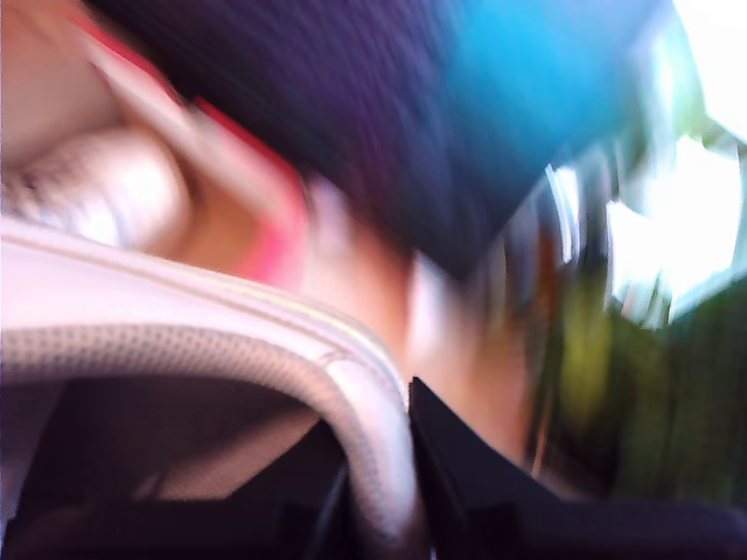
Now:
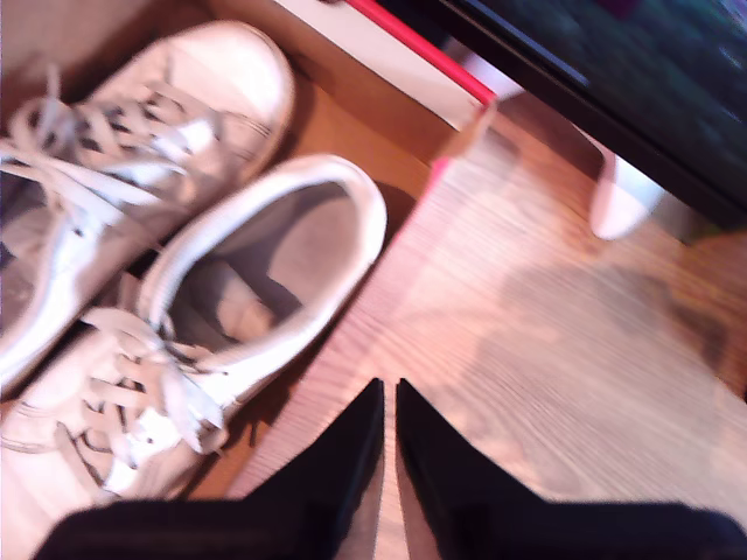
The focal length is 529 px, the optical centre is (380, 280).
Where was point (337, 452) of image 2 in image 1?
on the gripper
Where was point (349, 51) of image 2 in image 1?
[231, 184]
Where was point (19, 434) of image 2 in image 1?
out of view
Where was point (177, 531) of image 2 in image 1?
on the gripper
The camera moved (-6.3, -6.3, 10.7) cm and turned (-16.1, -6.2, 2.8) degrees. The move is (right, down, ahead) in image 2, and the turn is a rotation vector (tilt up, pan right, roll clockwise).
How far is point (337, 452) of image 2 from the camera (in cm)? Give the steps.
Same point in image 1: it moves with the camera, so can't triangulate
Depth by eye ≈ 9.2 cm
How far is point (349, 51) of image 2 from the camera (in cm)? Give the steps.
Same point in image 1: (231, 184)
Lens distortion: small
Corrected for the turn = (231, 184) rotated by (16.1, 6.2, -2.8) degrees = (272, 29)
Parallax in x = 272 - 349 = -77 px
Pixels from centre = 272 - 380 = -108 px
Depth = (focal length * move right - pixels from centre * move ahead) / parallax = (529 * (-6.3) - (-108) * 10.7) / (-77) = (-3332.7 - (-1155.6)) / (-77) = -2177.1 / (-77) = 28.3 cm
